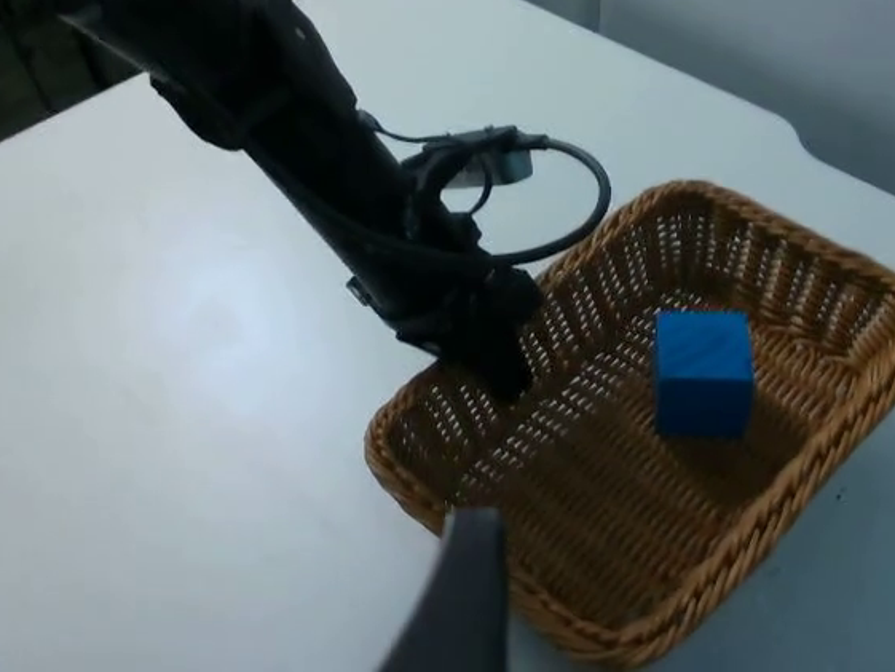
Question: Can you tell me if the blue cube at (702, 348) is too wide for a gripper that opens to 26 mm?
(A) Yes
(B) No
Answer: A

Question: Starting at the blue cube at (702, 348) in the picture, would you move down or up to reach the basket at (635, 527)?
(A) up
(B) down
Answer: B

